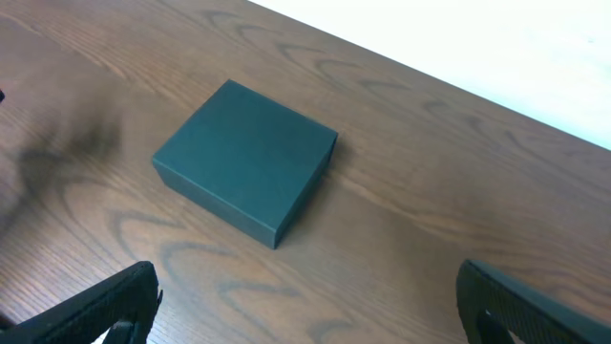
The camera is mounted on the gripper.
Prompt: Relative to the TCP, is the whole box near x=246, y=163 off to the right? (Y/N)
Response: N

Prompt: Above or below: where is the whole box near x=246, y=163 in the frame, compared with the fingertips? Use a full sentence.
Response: In the frame, the whole box near x=246, y=163 is above the fingertips.

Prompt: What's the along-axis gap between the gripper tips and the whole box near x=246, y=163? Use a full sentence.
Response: Along the tool axis, the whole box near x=246, y=163 sits beyond the tool tip by 320 mm.

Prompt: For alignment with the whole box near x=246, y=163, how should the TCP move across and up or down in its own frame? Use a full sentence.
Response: To center the whole box near x=246, y=163 on the tool axis, the gripper moves 79 mm to the left and 97 mm down.

